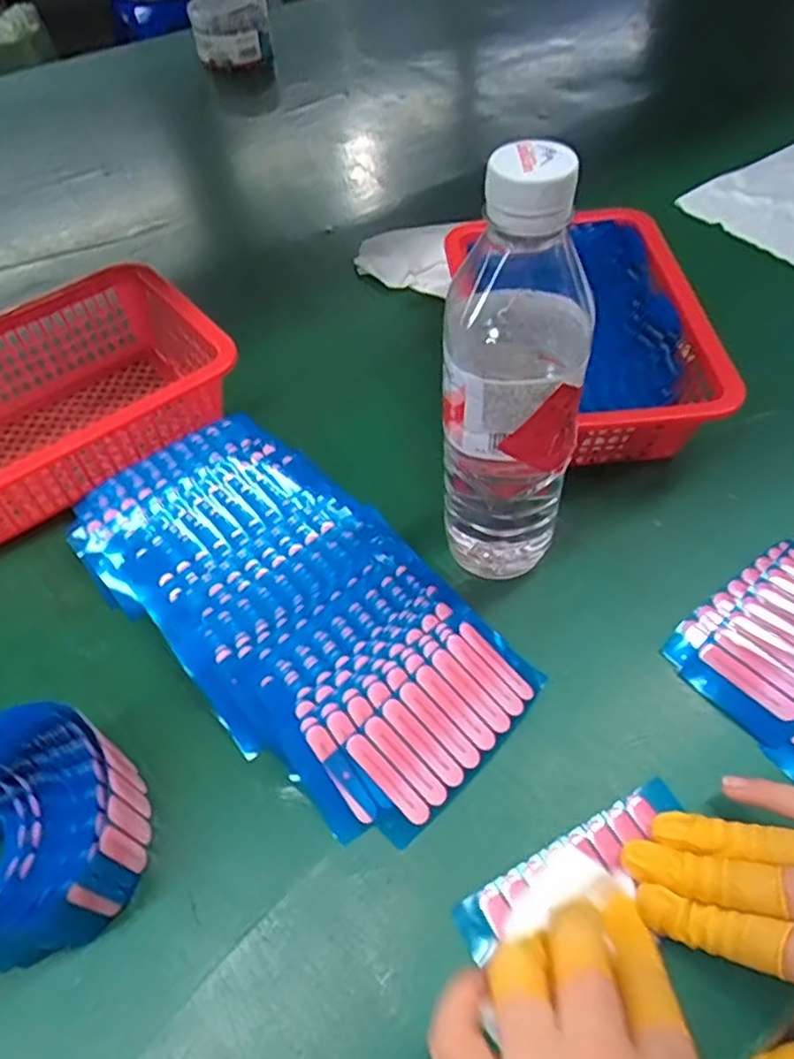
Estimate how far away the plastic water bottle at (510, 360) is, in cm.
32.6
